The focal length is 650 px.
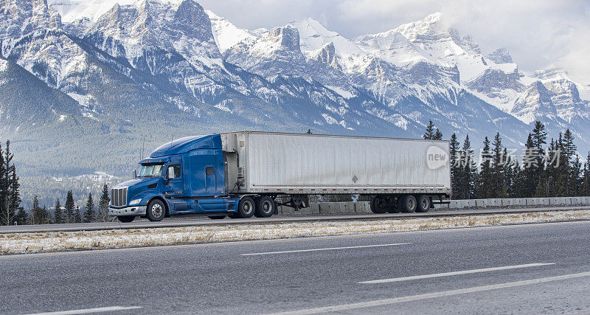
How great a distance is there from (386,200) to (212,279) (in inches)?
1069

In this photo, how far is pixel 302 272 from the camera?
9078 millimetres

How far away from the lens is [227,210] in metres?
28.9

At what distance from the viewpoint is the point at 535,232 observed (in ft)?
49.6

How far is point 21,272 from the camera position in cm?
927

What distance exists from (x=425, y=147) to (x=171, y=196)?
48.4 feet

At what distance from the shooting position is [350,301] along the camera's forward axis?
710cm

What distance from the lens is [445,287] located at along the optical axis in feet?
25.8

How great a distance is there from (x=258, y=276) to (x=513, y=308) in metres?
3.46

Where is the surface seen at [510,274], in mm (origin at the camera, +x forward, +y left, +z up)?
(8758, -2917, -1585)

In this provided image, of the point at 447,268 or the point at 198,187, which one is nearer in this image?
the point at 447,268

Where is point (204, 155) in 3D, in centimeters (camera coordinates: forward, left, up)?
(2883, 402, 10)

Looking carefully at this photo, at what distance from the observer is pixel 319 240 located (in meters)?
14.2

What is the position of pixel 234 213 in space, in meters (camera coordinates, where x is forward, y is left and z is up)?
(30.16, 2.83, -2.61)

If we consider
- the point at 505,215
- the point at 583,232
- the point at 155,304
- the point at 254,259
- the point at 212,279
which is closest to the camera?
the point at 155,304

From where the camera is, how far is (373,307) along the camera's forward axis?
22.3ft

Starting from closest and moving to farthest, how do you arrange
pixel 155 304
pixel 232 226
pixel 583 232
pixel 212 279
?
pixel 155 304 < pixel 212 279 < pixel 583 232 < pixel 232 226

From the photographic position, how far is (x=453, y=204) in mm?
46312

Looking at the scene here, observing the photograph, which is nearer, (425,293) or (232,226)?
(425,293)

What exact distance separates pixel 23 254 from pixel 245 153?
17.8 m

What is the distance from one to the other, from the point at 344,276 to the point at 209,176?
809 inches

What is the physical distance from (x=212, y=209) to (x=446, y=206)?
22532 millimetres

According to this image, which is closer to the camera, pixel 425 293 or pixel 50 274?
pixel 425 293
